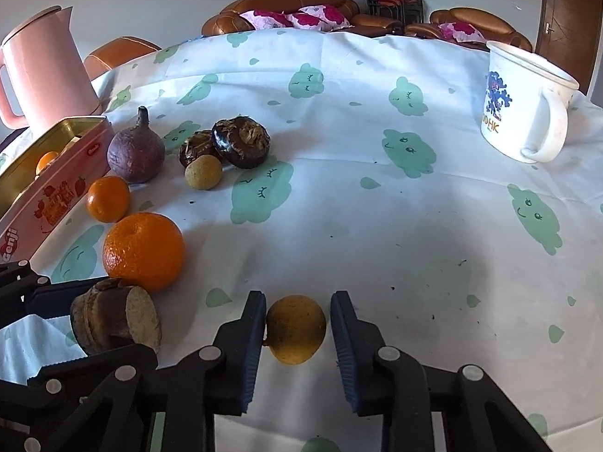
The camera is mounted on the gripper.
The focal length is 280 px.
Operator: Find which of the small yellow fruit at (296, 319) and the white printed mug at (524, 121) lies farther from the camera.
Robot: white printed mug
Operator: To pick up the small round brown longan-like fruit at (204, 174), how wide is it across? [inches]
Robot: 1.1
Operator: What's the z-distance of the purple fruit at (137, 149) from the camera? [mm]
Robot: 187
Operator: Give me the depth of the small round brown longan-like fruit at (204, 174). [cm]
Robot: 18.7
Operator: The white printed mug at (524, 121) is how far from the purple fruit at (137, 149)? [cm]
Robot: 32.0
